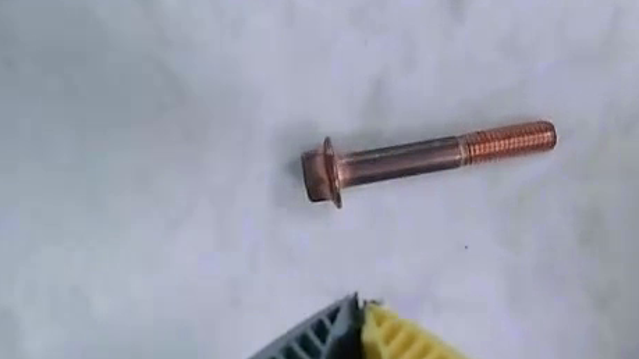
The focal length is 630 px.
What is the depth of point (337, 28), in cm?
18.5
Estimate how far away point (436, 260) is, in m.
0.198
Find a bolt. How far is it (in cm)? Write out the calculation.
Pixel: (426, 155)
Edges: (303, 175), (515, 157)
Apparent size = √((515 - 303)² + (175 - 157)²) = 213 px
Physical size ≈ 6.2 cm
Depth = focal length × physical size / apparent size = 630 × 6.2 / 213 = 18.3 cm
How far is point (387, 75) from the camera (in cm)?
18.8
